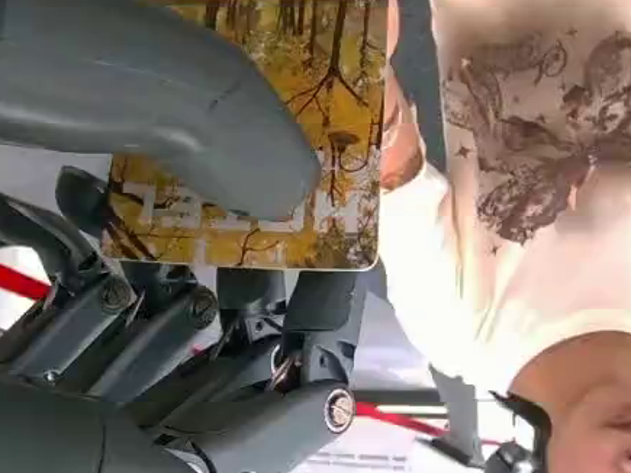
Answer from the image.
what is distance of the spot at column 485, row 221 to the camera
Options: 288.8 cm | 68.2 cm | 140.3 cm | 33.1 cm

68.2 cm

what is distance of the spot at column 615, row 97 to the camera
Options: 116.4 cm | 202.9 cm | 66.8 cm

66.8 cm

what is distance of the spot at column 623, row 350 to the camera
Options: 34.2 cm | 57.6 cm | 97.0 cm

57.6 cm

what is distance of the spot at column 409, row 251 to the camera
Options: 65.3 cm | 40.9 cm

65.3 cm

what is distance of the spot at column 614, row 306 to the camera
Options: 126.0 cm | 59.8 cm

59.8 cm

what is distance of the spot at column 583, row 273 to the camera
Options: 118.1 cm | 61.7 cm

61.7 cm

